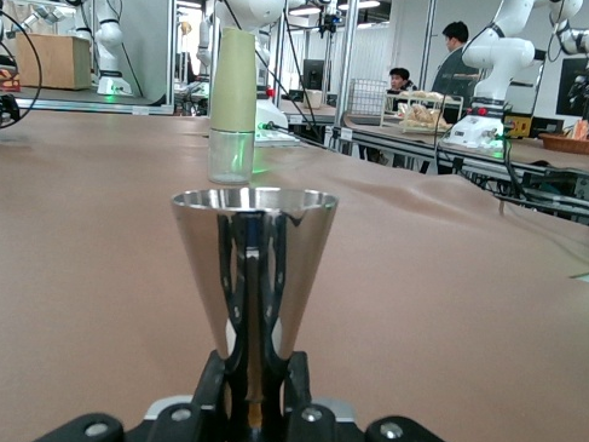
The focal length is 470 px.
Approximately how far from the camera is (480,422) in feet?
0.81

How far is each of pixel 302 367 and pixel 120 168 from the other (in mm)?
701

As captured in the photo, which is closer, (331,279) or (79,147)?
(331,279)

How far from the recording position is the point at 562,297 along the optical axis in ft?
1.38

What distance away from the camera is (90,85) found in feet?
10.31

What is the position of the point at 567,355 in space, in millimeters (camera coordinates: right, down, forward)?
(185, 91, 322)

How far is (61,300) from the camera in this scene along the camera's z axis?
12.90 inches

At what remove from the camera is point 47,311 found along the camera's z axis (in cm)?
31.1

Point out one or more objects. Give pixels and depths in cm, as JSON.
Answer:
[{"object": "metal jigger", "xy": [255, 257], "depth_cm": 10.7}]

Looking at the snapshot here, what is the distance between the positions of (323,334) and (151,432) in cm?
21.4

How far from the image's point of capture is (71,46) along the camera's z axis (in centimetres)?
286.8

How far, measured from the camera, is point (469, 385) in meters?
0.28

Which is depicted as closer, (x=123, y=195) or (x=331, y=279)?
(x=331, y=279)

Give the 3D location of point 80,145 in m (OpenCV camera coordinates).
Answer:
(-0.451, -0.158, 0.971)

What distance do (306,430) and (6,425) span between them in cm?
17.3

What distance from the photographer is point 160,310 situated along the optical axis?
33.0 centimetres

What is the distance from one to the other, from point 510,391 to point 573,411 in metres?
0.03

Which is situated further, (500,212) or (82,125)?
(82,125)
